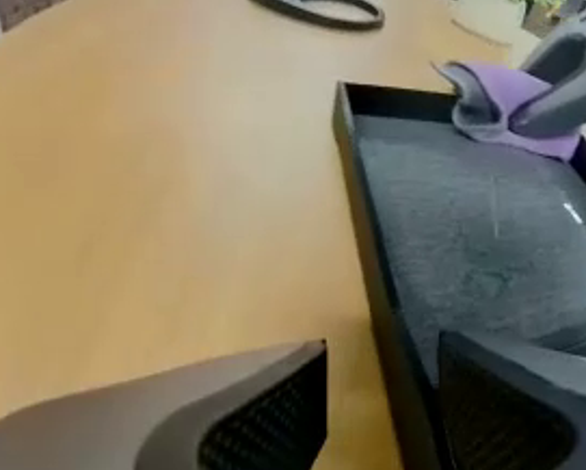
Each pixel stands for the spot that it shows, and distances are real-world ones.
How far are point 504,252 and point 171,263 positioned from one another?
182 mm

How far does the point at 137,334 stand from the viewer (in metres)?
0.15

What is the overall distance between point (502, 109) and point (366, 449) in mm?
248

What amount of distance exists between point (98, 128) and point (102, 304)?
0.462 ft

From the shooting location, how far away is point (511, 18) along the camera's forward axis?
1.222 ft

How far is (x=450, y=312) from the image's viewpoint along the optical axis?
14.8 cm

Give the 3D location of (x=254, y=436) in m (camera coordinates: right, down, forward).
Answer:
(-0.012, 0.051, 0.082)

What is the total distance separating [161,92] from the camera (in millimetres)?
262

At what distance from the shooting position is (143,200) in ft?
0.65

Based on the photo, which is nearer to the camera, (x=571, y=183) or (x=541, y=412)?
(x=541, y=412)

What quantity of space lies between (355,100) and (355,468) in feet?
0.76

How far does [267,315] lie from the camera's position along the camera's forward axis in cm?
16.1

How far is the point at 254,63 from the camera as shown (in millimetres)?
295

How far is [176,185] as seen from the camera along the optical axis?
205mm

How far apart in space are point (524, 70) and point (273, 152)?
234 mm

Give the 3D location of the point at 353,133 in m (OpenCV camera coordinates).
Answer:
(0.036, -0.063, 0.195)

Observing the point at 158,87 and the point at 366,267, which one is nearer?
the point at 366,267

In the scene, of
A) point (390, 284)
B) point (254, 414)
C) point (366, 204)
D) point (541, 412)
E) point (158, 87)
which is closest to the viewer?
point (541, 412)

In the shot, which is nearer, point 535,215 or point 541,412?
point 541,412

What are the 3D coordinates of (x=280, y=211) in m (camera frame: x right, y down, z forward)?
(-0.008, -0.014, 0.196)

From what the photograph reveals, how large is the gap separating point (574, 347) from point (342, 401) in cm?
12.1

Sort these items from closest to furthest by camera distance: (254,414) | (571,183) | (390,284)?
(254,414) < (390,284) < (571,183)

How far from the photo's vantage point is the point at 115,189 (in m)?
0.20
